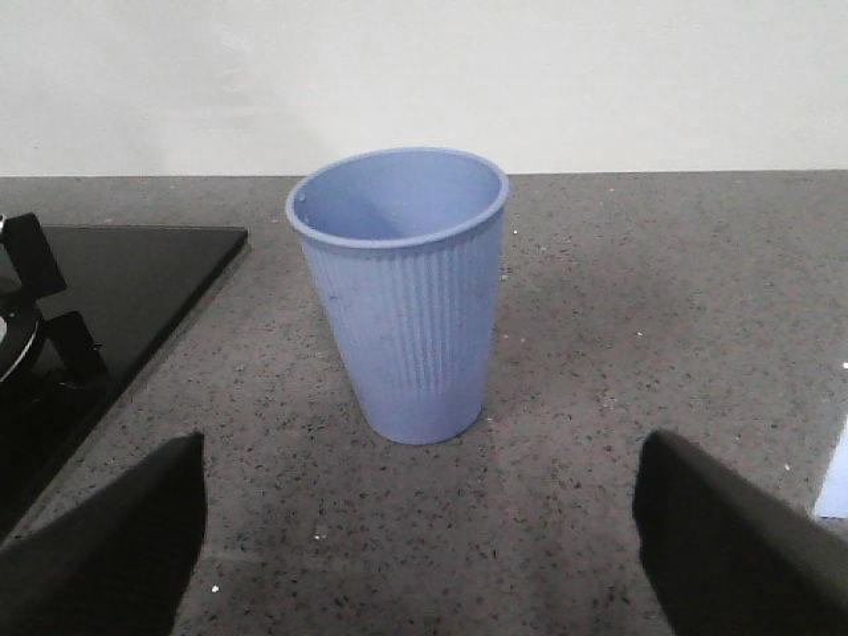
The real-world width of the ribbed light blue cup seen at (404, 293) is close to 6.7 centimeters.
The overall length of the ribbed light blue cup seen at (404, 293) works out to 11.8 centimeters.
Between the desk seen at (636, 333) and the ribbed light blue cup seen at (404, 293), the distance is 16.0 centimeters.
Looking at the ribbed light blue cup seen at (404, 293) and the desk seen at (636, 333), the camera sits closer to the ribbed light blue cup.
